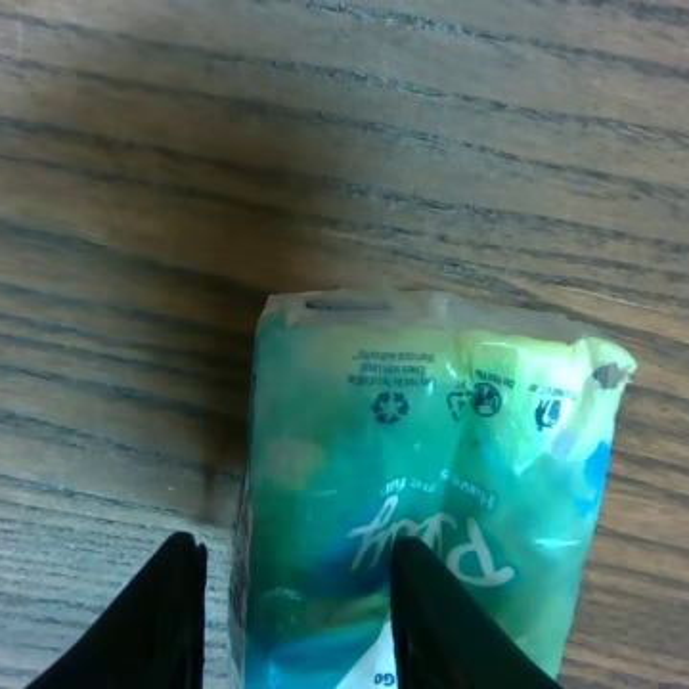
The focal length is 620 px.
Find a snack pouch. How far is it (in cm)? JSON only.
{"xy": [439, 395], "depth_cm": 8.1}
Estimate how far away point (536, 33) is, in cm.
9.2
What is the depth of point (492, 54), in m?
0.092
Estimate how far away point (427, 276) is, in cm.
10.0
